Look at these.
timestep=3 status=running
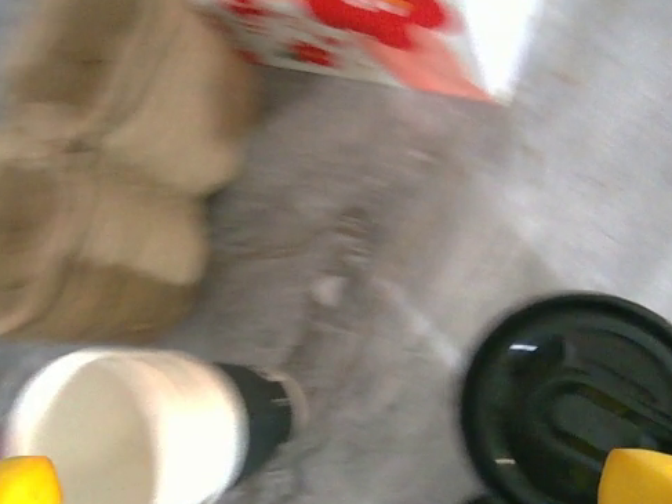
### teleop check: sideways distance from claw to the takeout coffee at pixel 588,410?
3.6 inches right

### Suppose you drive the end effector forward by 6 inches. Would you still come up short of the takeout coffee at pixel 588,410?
no

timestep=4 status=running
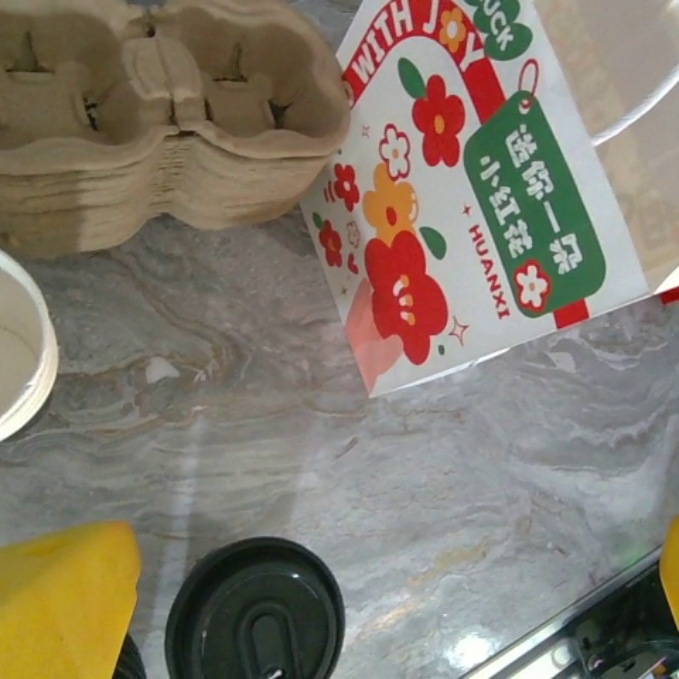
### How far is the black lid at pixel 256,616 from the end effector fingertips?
~8.3 inches

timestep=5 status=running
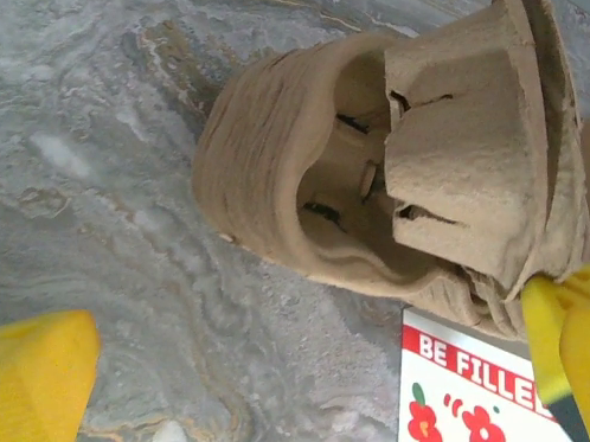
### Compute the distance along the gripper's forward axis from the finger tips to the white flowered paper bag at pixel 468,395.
~6.0 inches

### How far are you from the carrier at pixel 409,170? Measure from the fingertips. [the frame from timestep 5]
~3.1 inches

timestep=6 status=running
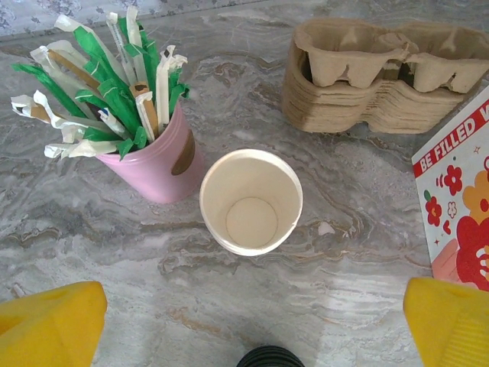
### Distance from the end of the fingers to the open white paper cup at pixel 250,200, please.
~10.5 inches

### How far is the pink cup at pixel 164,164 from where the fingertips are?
~9.8 inches

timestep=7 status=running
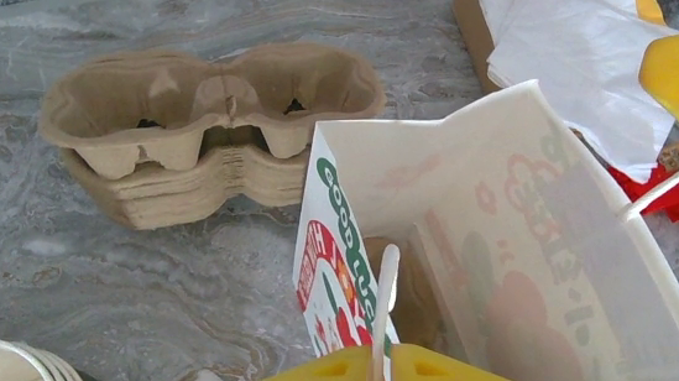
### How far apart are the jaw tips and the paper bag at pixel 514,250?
~8.1 inches

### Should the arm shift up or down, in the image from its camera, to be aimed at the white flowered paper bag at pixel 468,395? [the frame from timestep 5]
down

